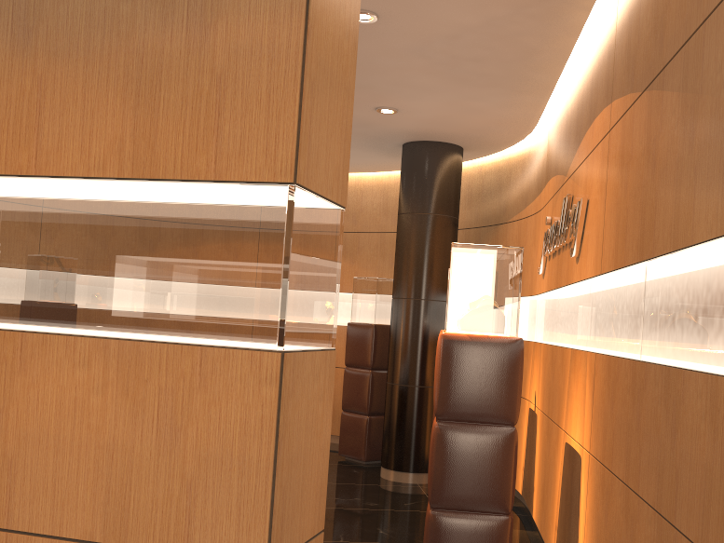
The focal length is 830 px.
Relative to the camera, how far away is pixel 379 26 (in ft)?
16.6

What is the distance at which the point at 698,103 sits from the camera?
271cm

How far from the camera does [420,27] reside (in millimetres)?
5006

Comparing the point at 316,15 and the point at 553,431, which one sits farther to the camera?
the point at 553,431

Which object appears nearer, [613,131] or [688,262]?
[688,262]

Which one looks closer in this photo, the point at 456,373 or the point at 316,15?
the point at 316,15

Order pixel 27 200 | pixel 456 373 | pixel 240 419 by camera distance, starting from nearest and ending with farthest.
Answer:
pixel 240 419 → pixel 27 200 → pixel 456 373

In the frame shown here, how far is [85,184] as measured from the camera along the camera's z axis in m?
2.17

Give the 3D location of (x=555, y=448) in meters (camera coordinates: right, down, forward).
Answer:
(1.27, 1.16, 5.32)

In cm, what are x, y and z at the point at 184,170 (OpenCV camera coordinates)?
(-44, -25, 208)

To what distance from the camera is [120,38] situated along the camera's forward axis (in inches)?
85.1

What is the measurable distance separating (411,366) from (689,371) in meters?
5.39

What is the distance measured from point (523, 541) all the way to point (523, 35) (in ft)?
11.5

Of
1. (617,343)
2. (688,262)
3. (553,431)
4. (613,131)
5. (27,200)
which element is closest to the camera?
(27,200)

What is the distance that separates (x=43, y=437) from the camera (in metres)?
2.14

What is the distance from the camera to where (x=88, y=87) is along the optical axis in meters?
2.18

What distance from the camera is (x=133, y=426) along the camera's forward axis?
2.07 meters

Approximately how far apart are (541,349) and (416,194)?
2.28m

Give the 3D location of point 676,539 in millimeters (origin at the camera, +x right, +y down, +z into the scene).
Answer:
(1009, 859, 2572)

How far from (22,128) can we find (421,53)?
366 centimetres

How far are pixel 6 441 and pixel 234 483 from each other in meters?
0.64

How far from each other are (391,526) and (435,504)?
1.79 metres

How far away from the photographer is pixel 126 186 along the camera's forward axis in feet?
6.99
